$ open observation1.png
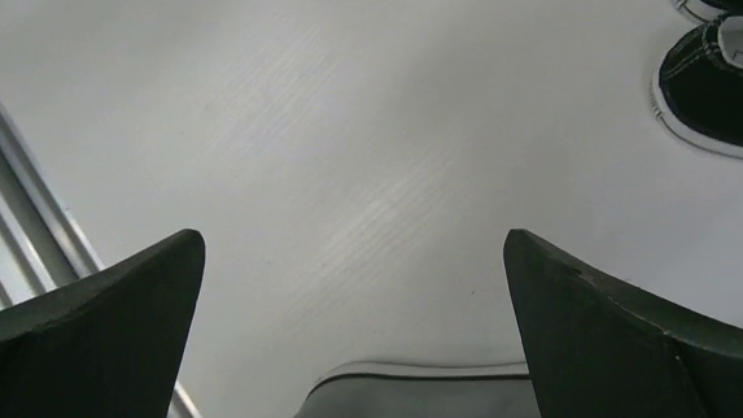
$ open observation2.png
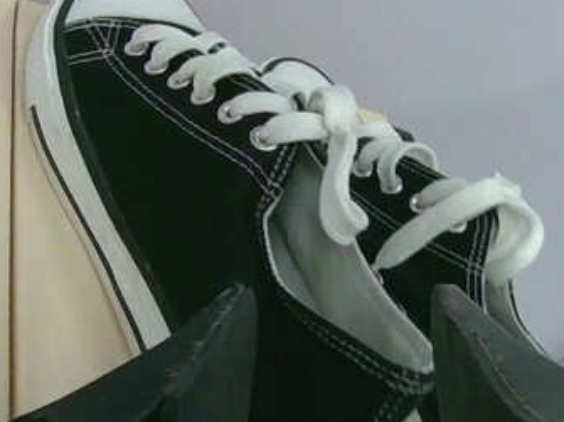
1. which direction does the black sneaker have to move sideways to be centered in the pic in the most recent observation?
Right
